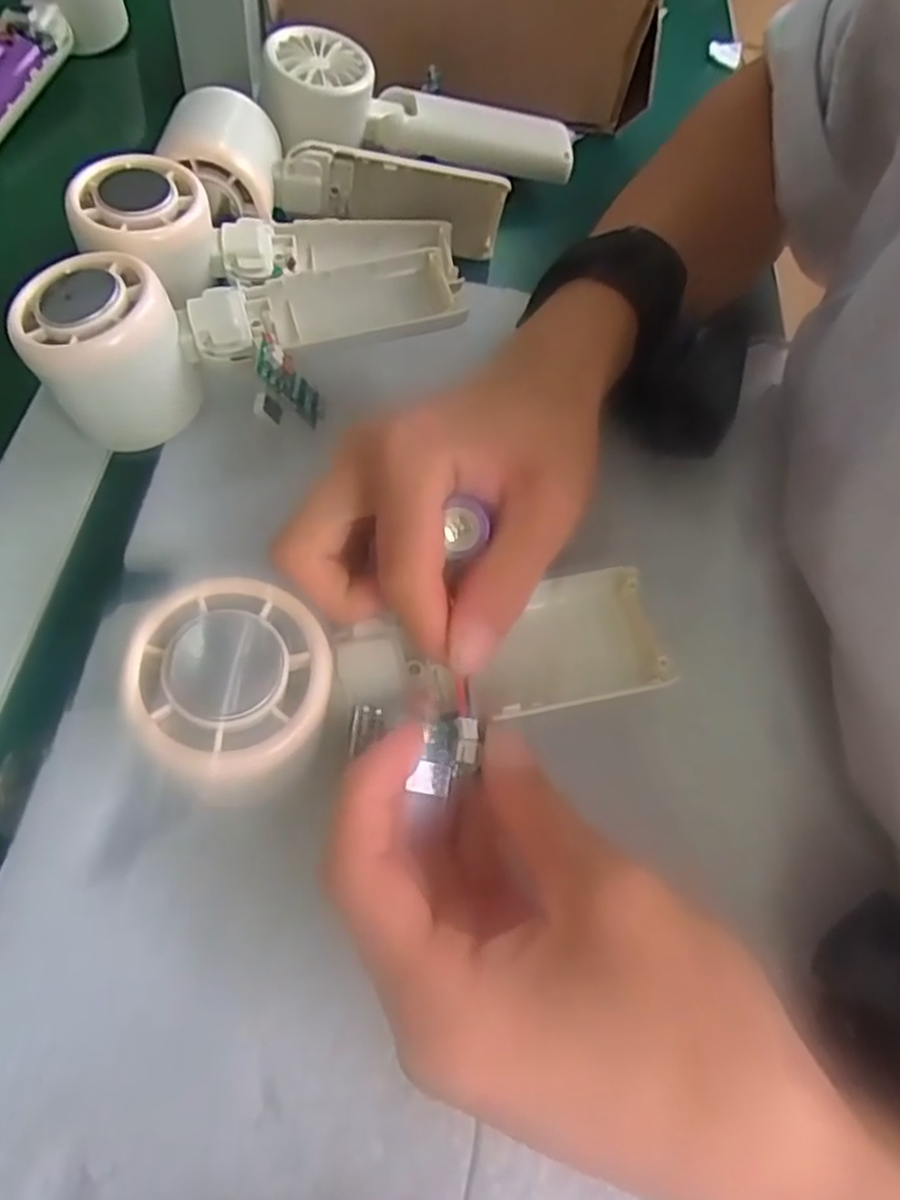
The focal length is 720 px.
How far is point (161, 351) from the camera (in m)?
0.260
